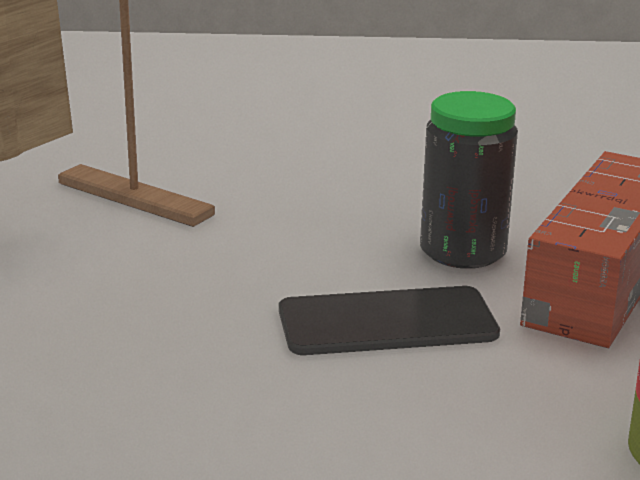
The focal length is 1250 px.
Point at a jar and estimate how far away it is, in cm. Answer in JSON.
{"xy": [468, 179], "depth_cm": 97.5}
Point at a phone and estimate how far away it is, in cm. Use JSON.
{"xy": [386, 320], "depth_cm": 92.2}
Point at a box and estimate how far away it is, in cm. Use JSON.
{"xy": [587, 256], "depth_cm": 88.4}
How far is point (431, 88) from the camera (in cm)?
141.1
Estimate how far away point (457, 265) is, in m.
1.01
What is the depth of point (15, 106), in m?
0.96
